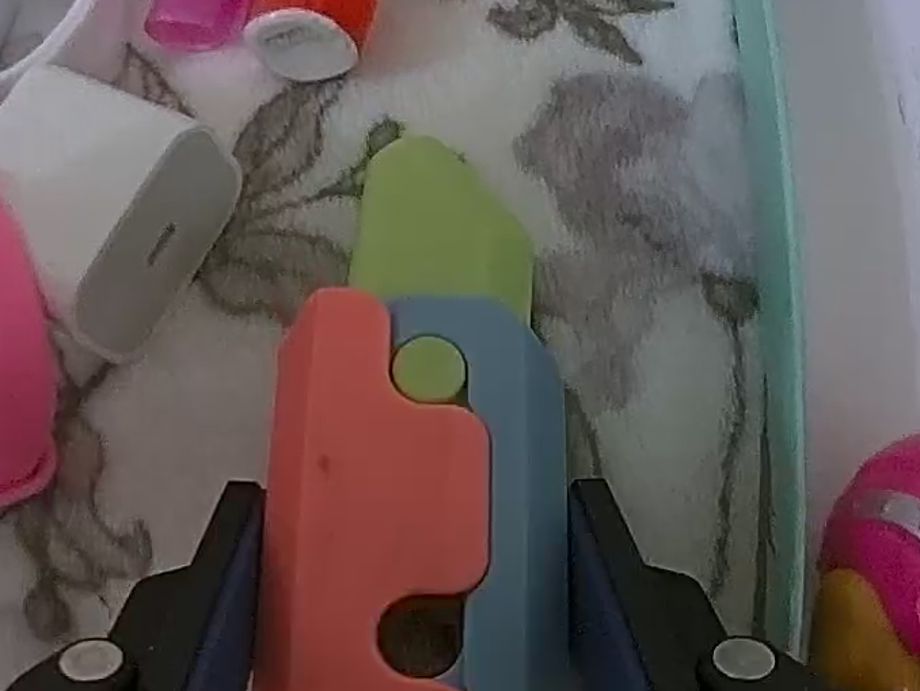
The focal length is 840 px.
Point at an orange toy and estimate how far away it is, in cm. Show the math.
Location: (379, 481)
Edge pixels: (265, 536), (487, 540)
Apparent span = √((487 − 265)² + (540 − 536)²) = 222 px
Real span ≈ 3.0 cm
Depth = focal length × real span ÷ apparent span = 840 × 3.0 ÷ 222 = 11.4 cm
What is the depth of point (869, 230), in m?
0.135
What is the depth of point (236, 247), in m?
0.156
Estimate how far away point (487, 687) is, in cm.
9.7
